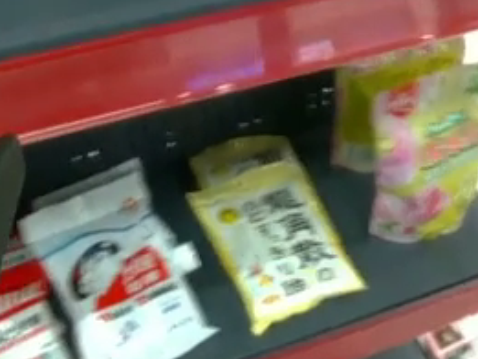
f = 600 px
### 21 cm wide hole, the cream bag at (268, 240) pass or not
yes

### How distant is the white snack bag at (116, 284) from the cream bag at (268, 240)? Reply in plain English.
The distance of the cream bag at (268, 240) from the white snack bag at (116, 284) is about 17.2 cm.

